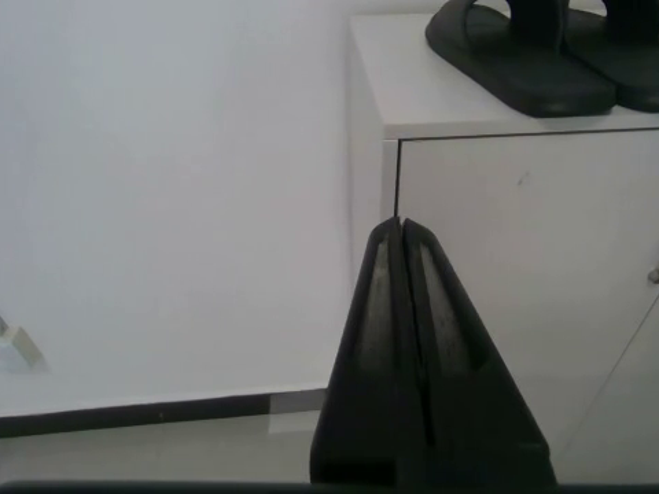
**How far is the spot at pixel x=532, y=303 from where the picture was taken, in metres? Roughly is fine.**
The depth is 0.41 m.

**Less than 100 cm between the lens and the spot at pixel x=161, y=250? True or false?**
true

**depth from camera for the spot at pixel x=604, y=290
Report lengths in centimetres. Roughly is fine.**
Roughly 40 cm.

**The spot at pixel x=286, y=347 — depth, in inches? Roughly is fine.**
35 in from the camera.

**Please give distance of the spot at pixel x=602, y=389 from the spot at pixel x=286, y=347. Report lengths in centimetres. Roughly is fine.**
approx 56 cm

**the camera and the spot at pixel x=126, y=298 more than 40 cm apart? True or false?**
true

